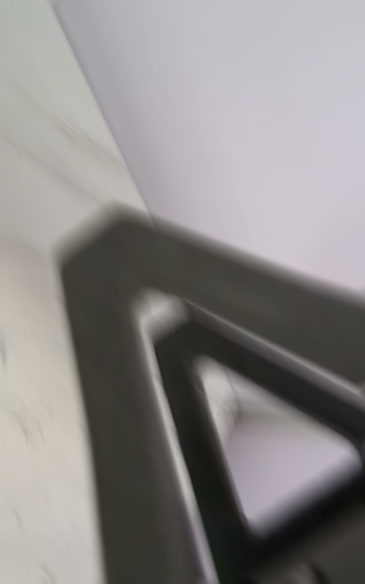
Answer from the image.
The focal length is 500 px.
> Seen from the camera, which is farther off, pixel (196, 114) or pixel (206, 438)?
Pixel (196, 114)
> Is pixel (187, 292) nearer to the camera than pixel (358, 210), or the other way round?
Pixel (187, 292)
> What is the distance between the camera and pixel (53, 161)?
~515 mm
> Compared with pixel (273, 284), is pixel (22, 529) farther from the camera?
Yes
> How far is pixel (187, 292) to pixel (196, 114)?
~537 mm
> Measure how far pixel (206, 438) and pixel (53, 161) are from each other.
~434 mm
